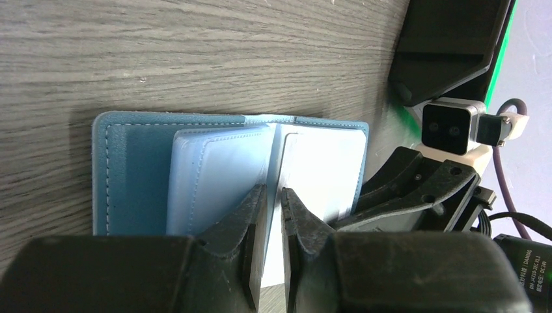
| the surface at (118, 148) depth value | 8.9 cm |
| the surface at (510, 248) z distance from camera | 22.7 cm |
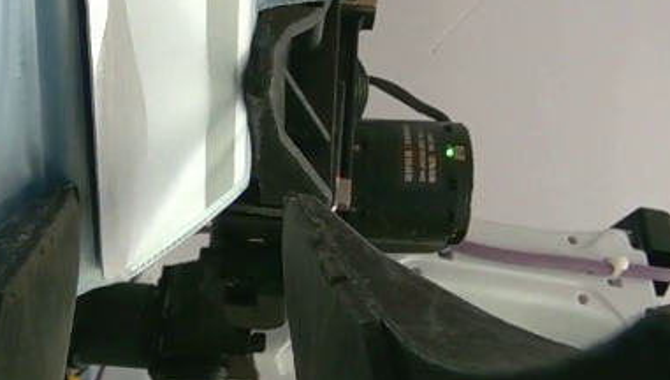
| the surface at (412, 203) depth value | 33.8 cm |
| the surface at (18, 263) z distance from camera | 9.6 cm |
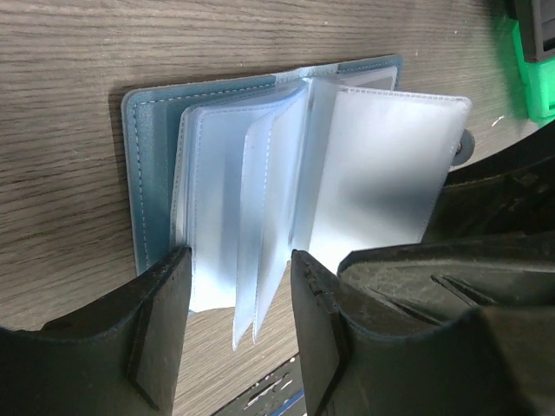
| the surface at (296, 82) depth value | 15.3 cm |
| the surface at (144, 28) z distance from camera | 10.2 cm |
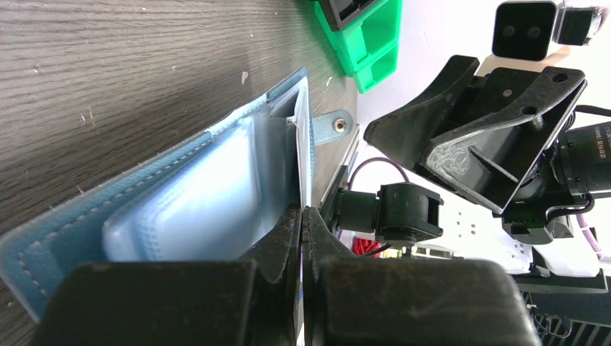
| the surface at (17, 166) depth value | 7.8 cm |
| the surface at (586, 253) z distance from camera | 39.4 cm |
